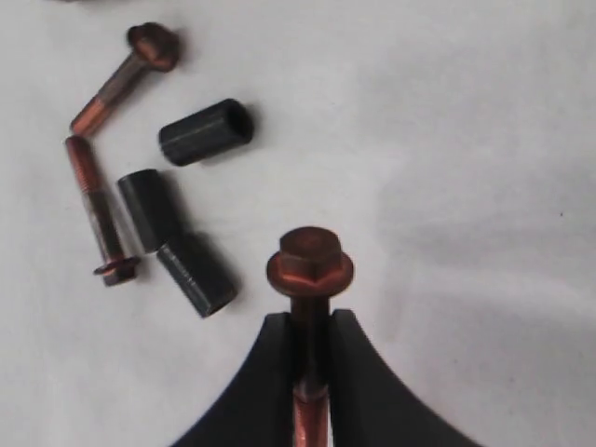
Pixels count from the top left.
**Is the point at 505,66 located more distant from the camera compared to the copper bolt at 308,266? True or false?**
true

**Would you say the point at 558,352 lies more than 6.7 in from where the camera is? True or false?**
false

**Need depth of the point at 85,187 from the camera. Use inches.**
approximately 7.9 in

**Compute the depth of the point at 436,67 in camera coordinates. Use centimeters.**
approximately 13.1 cm

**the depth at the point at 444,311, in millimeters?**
approximately 147 mm

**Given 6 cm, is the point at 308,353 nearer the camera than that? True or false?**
false

